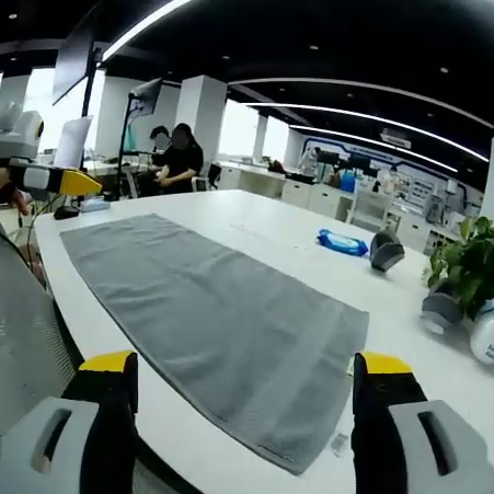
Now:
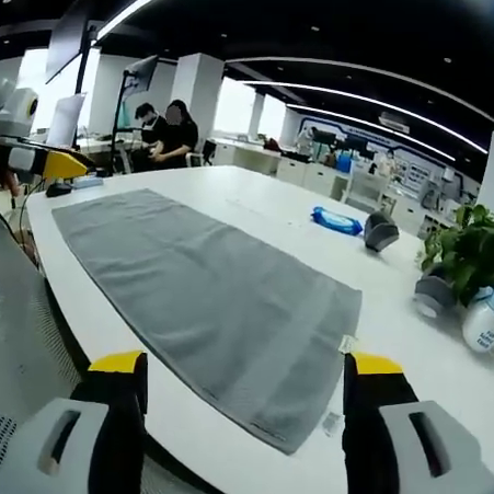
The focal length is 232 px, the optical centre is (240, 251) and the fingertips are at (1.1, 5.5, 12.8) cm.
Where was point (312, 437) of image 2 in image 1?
[321, 458]
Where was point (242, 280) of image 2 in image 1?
[249, 306]
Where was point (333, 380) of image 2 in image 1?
[341, 401]
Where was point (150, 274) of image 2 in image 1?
[158, 300]
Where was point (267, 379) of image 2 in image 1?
[275, 402]
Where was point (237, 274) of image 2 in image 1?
[243, 299]
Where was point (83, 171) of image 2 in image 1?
[96, 189]
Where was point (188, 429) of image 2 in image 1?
[197, 451]
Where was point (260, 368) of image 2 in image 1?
[267, 392]
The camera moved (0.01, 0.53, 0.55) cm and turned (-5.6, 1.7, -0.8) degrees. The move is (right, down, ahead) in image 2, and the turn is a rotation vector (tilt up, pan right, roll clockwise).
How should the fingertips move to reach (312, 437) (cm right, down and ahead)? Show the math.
In image 1: (321, 458)
Lens distortion: too large to triangulate
Depth by eye ~ 16.6 cm
Right of the camera ~ 7.2 cm
Down from the camera ~ 18.6 cm
Offset = (right, down, depth) - fingertips = (7.2, 18.6, 16.6) - (1.1, 5.5, 12.8) = (6.1, 13.1, 3.8) cm
If I closed now, would that point be between the fingertips? no
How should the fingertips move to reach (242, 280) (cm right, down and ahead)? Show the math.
In image 1: (249, 306)
Lens distortion: small
Corrected for the turn = (249, 306) rotated by (5.6, -1.7, 0.8) degrees = (241, 283)
Shift in y = 283 - 280 = 3 px, too small to triangulate
Depth by eye ~ 37.7 cm
Right of the camera = (x - centre x) * depth / focal length = (242 - 240) * 37.7 / 232 = 0.3 cm
Down from the camera = (y - centre y) * depth / focal length = (280 - 251) * 37.7 / 232 = 4.7 cm
Offset = (right, down, depth) - fingertips = (0.3, 4.7, 37.7) - (1.1, 5.5, 12.8) = (-0.8, -0.8, 24.9) cm
If I closed now, would that point be between the fingertips? no
